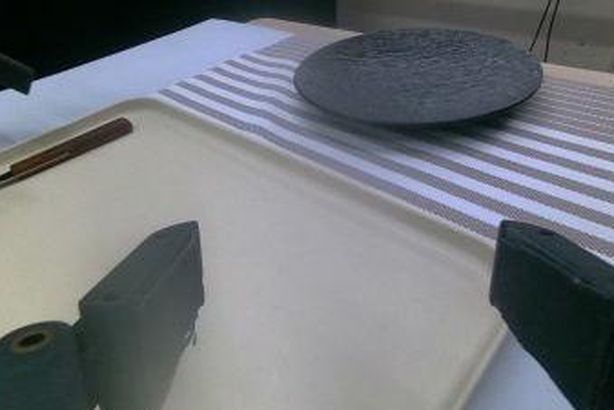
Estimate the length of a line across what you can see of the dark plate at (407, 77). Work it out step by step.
Actual size ≈ 20.1 cm
Edges: (296, 77), (542, 77)
Size in pixels = 542 - 296 = 246 px
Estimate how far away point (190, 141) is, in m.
0.324
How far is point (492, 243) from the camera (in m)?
0.195
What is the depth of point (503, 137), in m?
0.290
